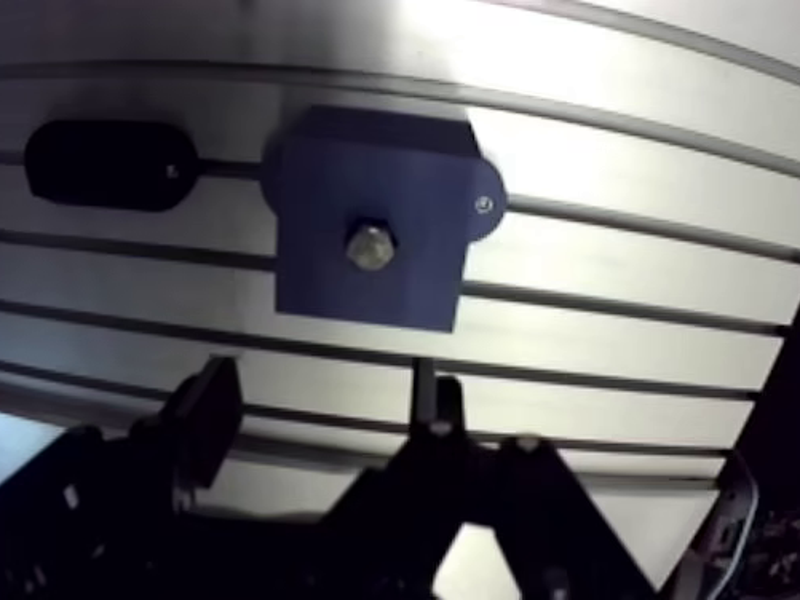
(1) Not the length, the width: how wide is the bolt located at (369, 249)? Answer in a sentence.
Solution: The true width of the bolt located at (369, 249) is 0.018 meters.
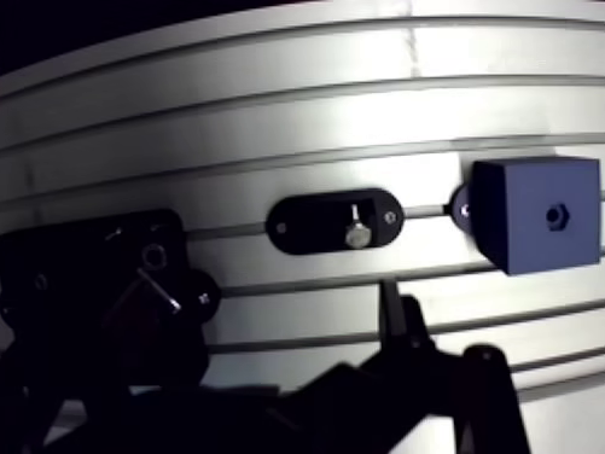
(2) Not the length, the width: how wide is the black oval bracket located at (300, 226)? Answer in a sentence.
Solution: The true width of the black oval bracket located at (300, 226) is 0.042 meters.
